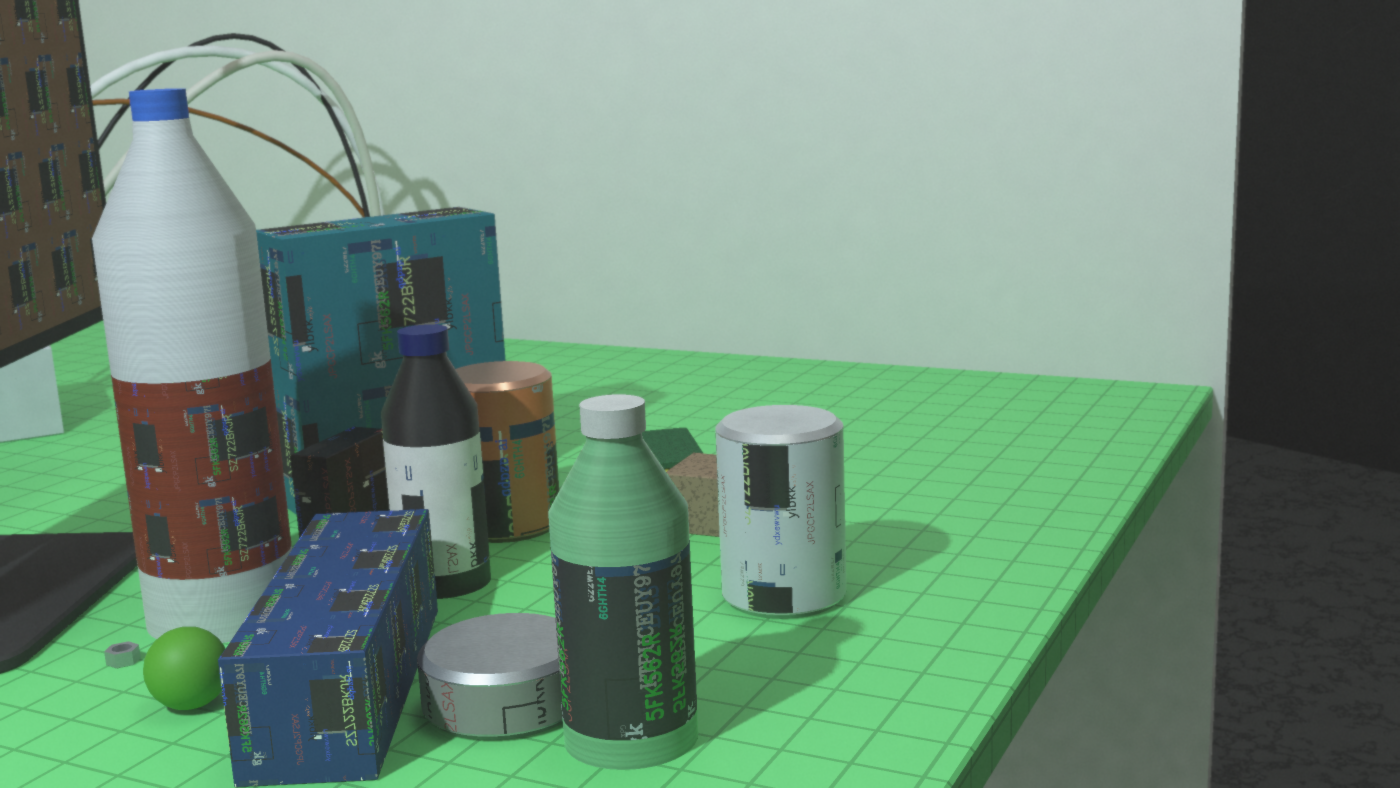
which farther the nut at [122, 654] vs the spot at pixel [97, 61]: the spot at pixel [97, 61]
the can at [781, 510] → the nut at [122, 654] length: 37.6 cm
d(the bottle at [190, 377], the spot at pixel [147, 384]): 2.4 cm
